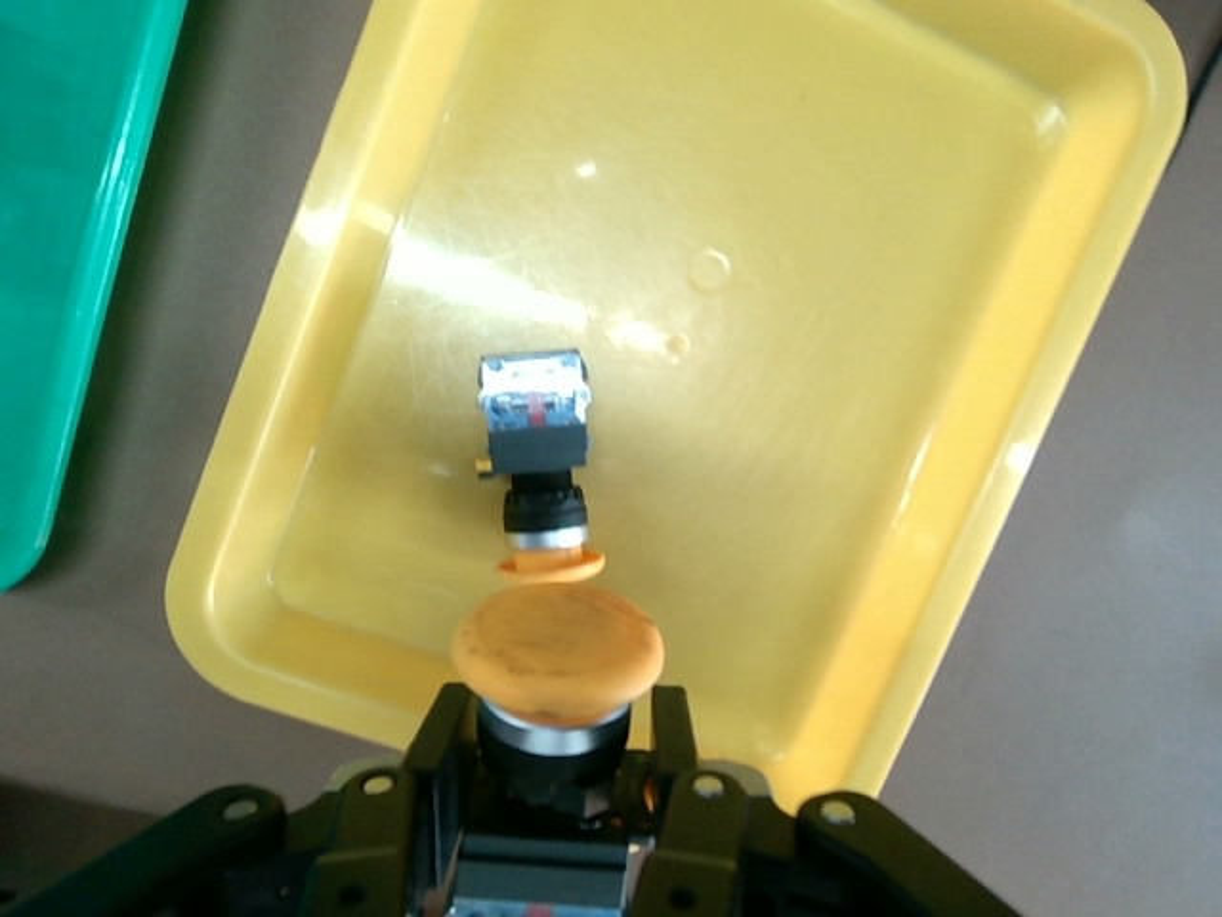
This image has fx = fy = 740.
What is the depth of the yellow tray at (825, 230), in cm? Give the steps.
Real span ≈ 26.4 cm
Edges: (301, 211), (1026, 469)
Apparent span = √((1026 - 301)² + (469 - 211)²) = 770 px
Depth = focal length × real span / apparent span = 740 × 26.4 / 770 = 25.4 cm
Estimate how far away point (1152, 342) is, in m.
0.300
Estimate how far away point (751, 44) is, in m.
0.263
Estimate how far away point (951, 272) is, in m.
0.284
